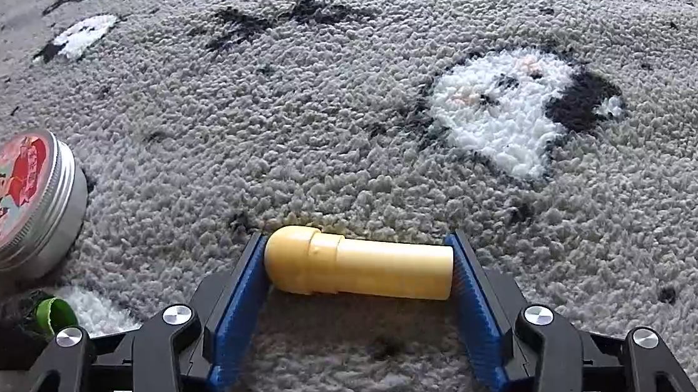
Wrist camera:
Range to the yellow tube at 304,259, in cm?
approximately 10.6 cm
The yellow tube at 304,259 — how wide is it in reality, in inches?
approximately 0.6 in
